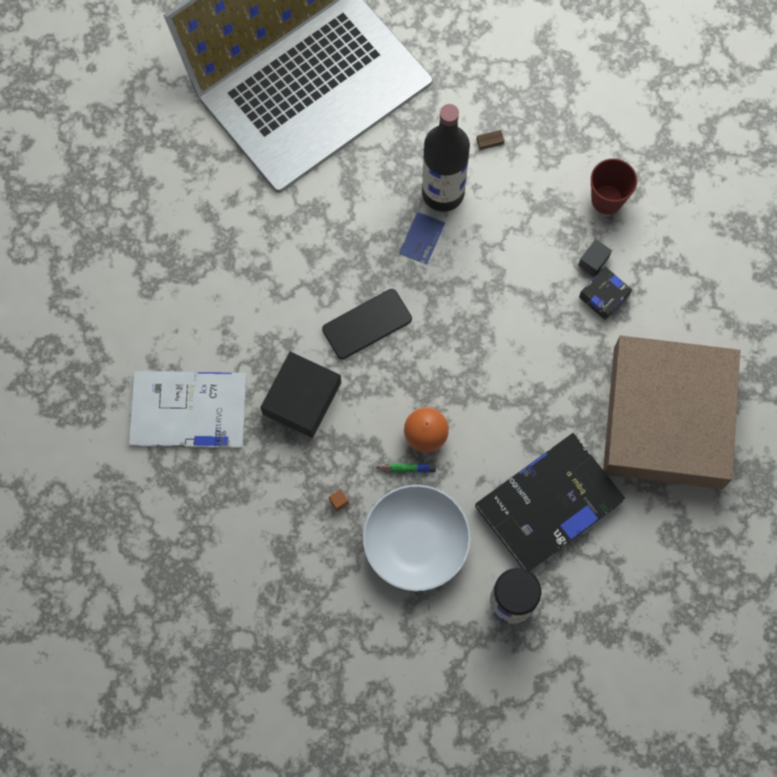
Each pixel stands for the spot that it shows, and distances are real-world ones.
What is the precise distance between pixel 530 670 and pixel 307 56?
1155 millimetres

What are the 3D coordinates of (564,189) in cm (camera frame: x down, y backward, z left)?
(-35.0, -256.3, -31.0)

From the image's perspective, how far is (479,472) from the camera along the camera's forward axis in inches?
95.26

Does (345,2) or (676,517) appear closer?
(676,517)

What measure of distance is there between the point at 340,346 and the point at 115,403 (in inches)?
15.47

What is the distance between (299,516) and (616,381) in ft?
1.86

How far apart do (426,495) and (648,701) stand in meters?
0.48

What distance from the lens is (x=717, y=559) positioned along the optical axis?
2.38 m

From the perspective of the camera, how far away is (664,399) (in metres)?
2.38

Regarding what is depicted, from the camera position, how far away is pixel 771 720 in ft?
7.56

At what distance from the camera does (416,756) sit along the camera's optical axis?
7.513ft

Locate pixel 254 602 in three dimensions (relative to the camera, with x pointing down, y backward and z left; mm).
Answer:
(348, -2360, 218)

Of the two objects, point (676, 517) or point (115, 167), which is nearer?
point (676, 517)

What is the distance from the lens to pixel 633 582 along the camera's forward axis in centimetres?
236.7

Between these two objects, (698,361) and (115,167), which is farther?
(115,167)

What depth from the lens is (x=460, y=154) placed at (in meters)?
2.36

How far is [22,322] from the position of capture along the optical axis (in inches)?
98.32
